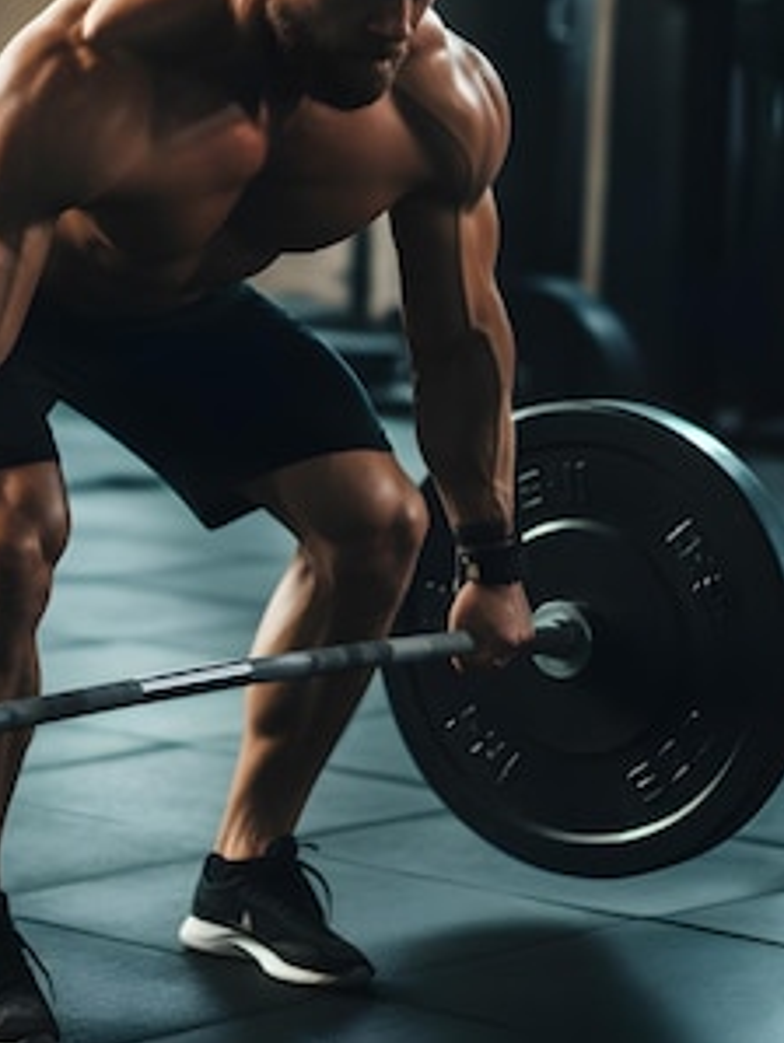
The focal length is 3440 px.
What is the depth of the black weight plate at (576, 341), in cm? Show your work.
Edges: (516, 372), (646, 373)
Actual size ≈ 25.3 cm
Size in the image = √((646 − 516)² + (373 − 372)²) = 130 px
Distance = focal length × actual size / size in the image = 3440 × 25.3 / 130 = 669.5 cm
